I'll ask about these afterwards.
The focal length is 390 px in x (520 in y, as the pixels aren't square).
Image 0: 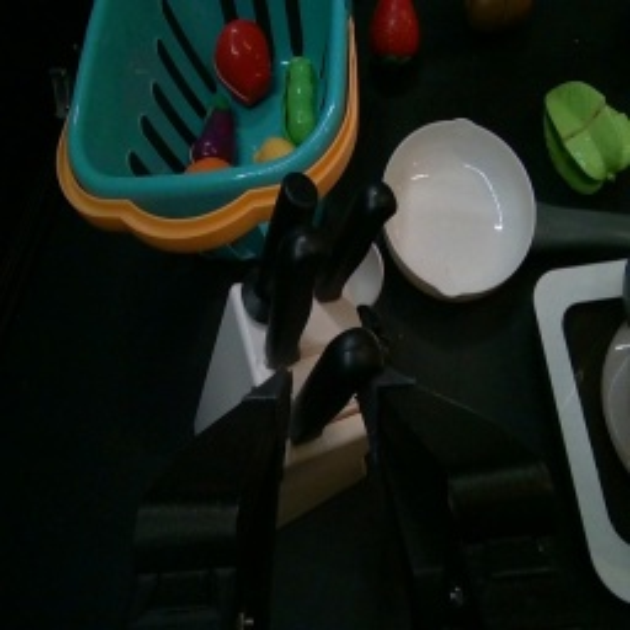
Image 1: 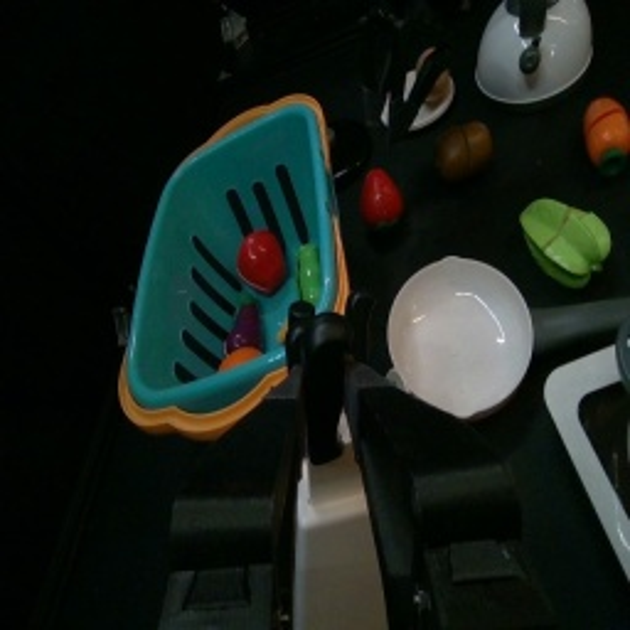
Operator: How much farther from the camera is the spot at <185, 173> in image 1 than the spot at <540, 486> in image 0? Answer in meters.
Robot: 0.333 meters
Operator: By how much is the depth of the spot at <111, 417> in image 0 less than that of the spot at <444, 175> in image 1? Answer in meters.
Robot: 0.087 meters
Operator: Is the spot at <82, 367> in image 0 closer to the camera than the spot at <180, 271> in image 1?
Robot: yep
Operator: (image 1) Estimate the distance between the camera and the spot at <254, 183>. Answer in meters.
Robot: 0.417 meters
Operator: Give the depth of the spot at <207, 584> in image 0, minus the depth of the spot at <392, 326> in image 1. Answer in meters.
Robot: -0.258 meters
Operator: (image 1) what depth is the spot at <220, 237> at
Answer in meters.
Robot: 0.433 meters
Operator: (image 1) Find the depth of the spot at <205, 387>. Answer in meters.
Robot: 0.246 meters
